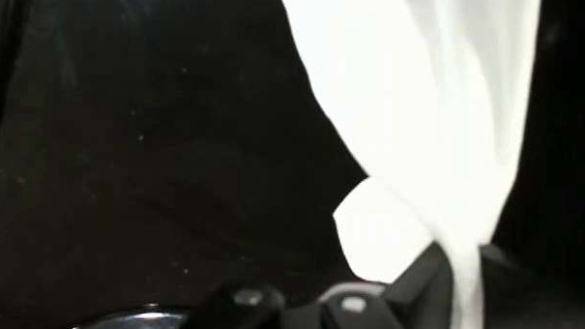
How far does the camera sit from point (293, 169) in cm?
30.1

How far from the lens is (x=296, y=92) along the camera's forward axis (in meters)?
0.289

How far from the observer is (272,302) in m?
0.125

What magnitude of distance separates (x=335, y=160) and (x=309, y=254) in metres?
0.046

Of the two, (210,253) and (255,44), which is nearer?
(255,44)

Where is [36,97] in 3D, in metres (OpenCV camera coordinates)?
(-0.104, -0.027, 0.299)

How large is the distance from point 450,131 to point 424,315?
43 mm

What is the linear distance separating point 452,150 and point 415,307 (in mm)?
41

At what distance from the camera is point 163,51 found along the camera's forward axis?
287mm

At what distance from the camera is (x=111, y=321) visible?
13.18 inches

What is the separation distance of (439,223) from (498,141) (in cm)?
2.2

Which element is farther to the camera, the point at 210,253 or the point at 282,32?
the point at 210,253

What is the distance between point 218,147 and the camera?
300mm

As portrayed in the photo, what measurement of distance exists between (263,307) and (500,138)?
67 millimetres

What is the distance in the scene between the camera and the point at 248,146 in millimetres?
299

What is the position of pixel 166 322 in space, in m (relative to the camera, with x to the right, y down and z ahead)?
(-0.058, 0.074, 0.332)

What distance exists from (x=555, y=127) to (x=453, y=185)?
150 mm

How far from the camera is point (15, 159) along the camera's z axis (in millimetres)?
310

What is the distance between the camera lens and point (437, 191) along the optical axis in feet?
0.514

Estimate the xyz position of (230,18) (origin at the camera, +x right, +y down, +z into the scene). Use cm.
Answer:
(-2.3, -5.6, 28.0)
